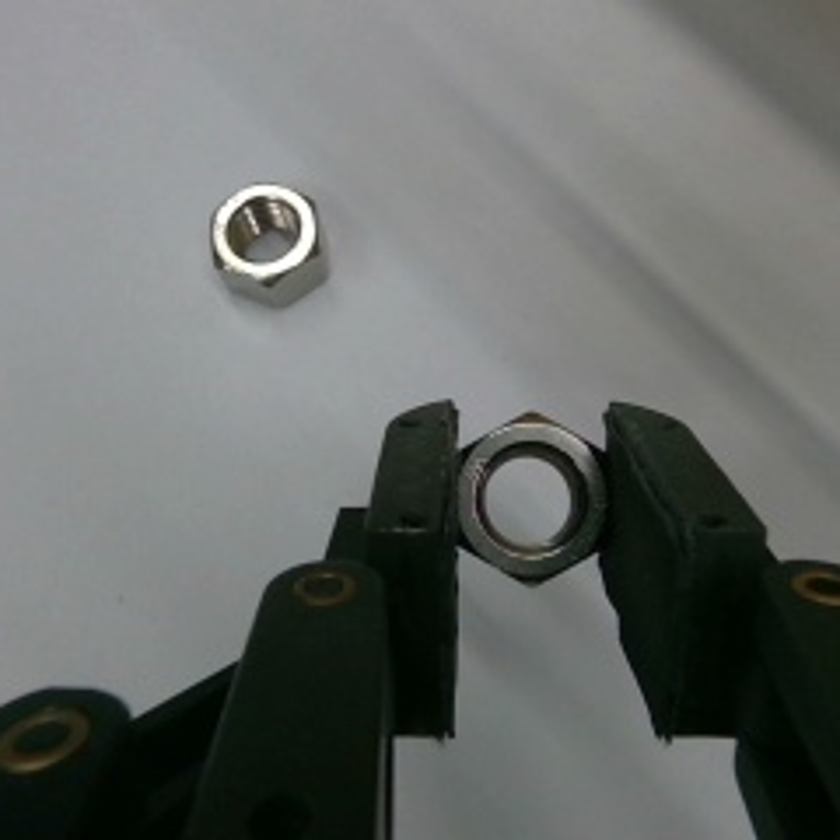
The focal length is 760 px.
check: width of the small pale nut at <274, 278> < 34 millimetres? Yes
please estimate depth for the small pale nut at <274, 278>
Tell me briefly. It's 146 millimetres away.
